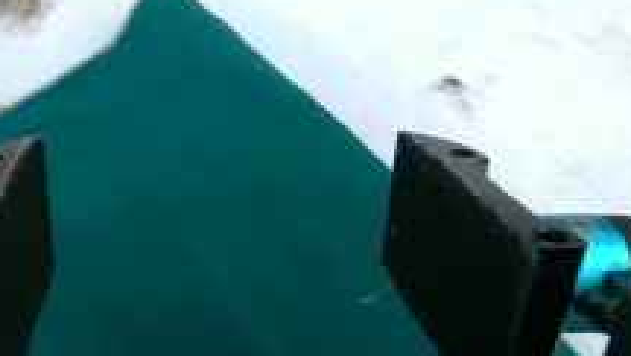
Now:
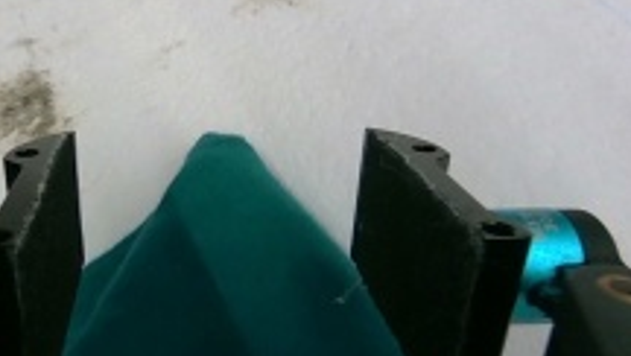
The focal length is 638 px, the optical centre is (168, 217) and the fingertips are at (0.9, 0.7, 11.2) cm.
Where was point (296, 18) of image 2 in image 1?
out of view
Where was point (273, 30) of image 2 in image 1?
out of view
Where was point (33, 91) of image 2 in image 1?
out of view
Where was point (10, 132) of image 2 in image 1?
[5, 13]
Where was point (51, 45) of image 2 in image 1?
out of view
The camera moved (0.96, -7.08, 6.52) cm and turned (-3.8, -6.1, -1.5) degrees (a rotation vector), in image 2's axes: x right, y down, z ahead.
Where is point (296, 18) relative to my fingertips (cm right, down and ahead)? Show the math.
Match in image 1: out of view, so can't triangulate
Depth by eye ≈ 16.4 cm
Right of the camera = (x - centre x) · depth / focal length = (296 - 168) · 16.4 / 638 = 3.3 cm
Down from the camera = (y - centre y) · depth / focal length = (18 - 217) · 16.4 / 638 = -5.1 cm
From the fingertips = (right, down, depth) - fingertips = (3.3, -5.1, 16.4) - (0.9, 0.7, 11.2) = (2.4, -5.8, 5.2) cm
Between the fingers? no
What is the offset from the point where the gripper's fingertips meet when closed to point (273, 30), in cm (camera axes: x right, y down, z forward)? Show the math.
Match in image 1: out of view, so can't triangulate
Depth by eye ≈ 16.4 cm
Right of the camera = (x - centre x) · depth / focal length = (273 - 168) · 16.4 / 638 = 2.7 cm
Down from the camera = (y - centre y) · depth / focal length = (30 - 217) · 16.4 / 638 = -4.8 cm
From the fingertips = (right, down, depth) - fingertips = (2.7, -4.8, 16.4) - (0.9, 0.7, 11.2) = (1.8, -5.5, 5.2) cm
Between the fingers? no
